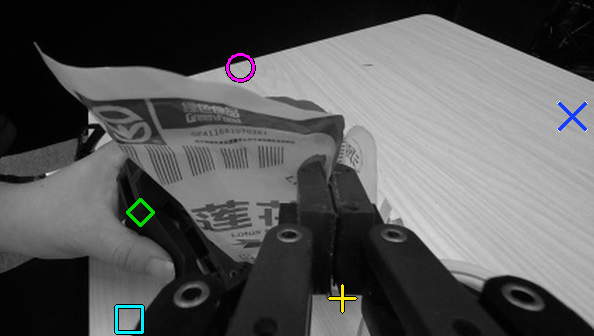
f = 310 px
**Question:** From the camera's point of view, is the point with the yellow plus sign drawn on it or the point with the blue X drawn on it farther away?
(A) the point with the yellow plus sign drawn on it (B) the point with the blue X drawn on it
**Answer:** B

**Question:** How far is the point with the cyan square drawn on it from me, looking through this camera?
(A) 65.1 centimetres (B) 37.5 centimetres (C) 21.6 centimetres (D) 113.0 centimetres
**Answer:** C

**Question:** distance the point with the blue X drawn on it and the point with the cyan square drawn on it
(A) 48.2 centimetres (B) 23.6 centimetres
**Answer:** A

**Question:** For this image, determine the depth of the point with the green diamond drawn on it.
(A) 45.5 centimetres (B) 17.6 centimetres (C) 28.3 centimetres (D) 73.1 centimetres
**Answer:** B

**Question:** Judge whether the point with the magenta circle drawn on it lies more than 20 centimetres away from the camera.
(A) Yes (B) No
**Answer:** A

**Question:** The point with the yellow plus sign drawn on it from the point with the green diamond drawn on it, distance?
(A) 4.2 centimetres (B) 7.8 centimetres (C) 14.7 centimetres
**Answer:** C

